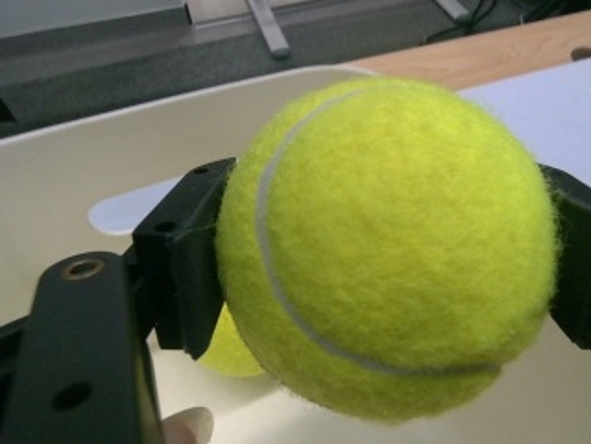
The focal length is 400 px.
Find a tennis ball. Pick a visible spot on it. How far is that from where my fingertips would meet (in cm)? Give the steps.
Where the fingertips would meet: pixel (364, 204), depth: about 10.8 cm
Tennis ball: pixel (386, 230), depth: about 4.9 cm
Ahead = object depth - fingertip depth = 4.9 - 10.8 = -5.9 cm
Right of the fingertips: about 0.0 cm
Down from the fingertips: about 0.6 cm
Distance = sqrt(ahead^2 + right^2 + down^2) = sqrt((-5.9)^2 + 0.0^2 + 0.6^2) = 5.9 cm
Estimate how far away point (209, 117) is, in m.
0.16
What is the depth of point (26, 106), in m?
1.29
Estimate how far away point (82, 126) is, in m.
0.14
